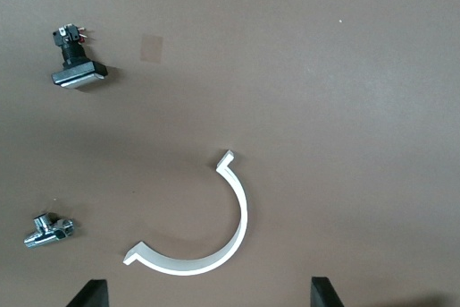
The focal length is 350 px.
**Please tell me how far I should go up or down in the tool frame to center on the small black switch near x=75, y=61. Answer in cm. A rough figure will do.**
15 centimetres up

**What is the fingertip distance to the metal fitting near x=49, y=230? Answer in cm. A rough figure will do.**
34 centimetres

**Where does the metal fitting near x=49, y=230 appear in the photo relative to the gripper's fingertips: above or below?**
above

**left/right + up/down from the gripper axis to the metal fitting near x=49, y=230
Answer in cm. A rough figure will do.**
22 centimetres to the left, 5 centimetres down

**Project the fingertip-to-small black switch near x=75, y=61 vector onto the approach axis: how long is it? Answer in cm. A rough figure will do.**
23 centimetres

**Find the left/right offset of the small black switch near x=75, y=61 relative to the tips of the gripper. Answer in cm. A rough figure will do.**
16 centimetres to the left

